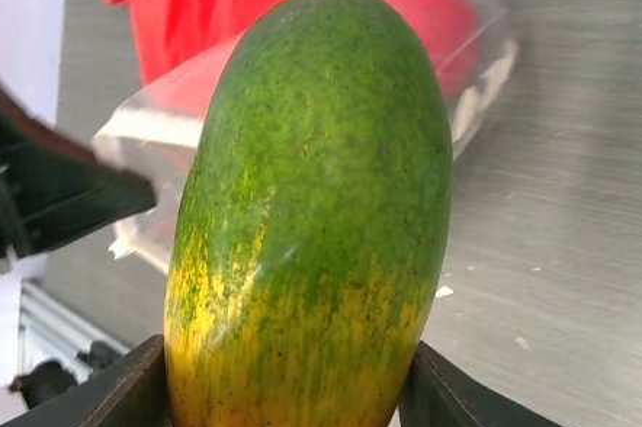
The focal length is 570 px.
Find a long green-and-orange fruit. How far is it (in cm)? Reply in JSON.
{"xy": [313, 220], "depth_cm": 10.0}
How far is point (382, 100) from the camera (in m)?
0.10
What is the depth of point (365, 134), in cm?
10.0
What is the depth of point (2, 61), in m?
0.72
